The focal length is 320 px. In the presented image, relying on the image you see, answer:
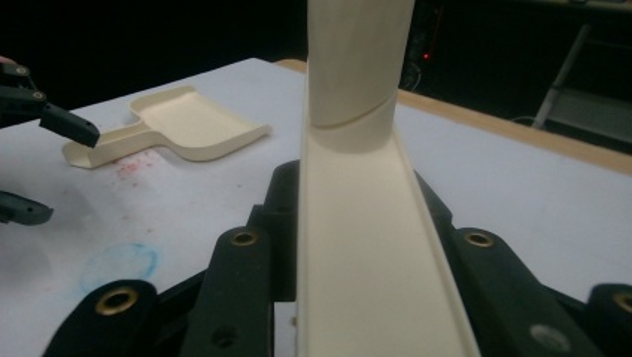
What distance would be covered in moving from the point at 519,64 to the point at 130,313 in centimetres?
178.2

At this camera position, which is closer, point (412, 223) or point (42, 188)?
point (412, 223)

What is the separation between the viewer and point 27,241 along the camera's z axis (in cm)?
24.2

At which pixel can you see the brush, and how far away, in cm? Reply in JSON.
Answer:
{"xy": [365, 223], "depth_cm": 7.9}

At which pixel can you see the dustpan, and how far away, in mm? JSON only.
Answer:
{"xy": [184, 122], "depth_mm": 397}

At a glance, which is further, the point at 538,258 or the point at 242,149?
the point at 242,149

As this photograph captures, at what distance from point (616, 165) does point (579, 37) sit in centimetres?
120.4

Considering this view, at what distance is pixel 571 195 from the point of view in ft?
0.991

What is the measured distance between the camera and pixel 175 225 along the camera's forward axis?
259 millimetres

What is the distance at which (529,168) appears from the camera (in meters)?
0.337

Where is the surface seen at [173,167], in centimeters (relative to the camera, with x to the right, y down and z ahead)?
(-14.1, -1.2, 32.3)

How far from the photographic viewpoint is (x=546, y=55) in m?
1.356

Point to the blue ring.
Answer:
(119, 267)

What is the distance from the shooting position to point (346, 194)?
8.6 centimetres

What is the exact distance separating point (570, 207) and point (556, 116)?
4.662ft

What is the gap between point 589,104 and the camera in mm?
1311

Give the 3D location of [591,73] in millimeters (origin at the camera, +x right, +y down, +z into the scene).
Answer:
(1087, -417, 1262)

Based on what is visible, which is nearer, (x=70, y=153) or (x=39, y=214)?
(x=39, y=214)

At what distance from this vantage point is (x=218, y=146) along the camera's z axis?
327 millimetres

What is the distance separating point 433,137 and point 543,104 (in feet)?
4.461
